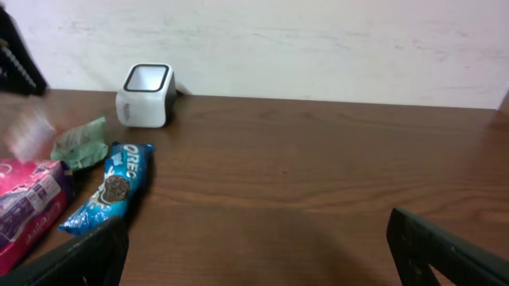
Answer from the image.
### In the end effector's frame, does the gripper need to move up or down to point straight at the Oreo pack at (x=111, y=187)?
In the tool frame, pointing straight at the Oreo pack at (x=111, y=187) requires the gripper to move down.

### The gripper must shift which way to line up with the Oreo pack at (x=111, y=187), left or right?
Left, judging by the image.

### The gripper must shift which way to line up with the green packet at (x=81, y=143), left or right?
Left, judging by the image.

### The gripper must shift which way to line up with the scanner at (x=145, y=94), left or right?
Left, judging by the image.

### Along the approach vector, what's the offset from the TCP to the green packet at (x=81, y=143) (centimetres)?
About 25.3 cm.

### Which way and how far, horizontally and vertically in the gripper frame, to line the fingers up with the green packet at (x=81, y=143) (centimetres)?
It's 24.2 cm to the left and 8.0 cm down in the gripper's frame.

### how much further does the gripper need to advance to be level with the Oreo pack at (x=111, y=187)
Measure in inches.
Still 6.6 in.

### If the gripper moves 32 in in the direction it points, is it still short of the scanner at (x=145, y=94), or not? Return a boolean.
False

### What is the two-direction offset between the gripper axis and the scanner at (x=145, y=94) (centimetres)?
Aligning the claw with the scanner at (x=145, y=94) in the gripper's own frame takes 18.8 cm to the left and 3.9 cm down.

